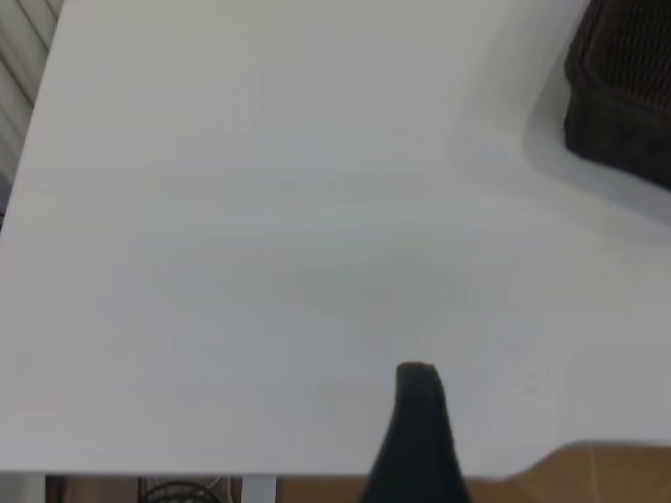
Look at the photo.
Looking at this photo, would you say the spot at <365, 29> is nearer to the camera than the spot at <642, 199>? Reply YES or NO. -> NO
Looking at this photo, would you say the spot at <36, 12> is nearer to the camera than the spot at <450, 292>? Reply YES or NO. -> NO
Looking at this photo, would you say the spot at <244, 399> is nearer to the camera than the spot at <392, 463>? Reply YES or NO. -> NO
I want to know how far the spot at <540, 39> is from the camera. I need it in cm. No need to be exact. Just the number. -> 63
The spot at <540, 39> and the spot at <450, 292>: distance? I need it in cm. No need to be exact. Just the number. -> 28
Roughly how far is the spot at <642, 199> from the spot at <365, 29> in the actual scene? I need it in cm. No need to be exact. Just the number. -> 30
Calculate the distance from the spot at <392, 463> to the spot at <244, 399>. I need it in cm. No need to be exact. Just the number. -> 42
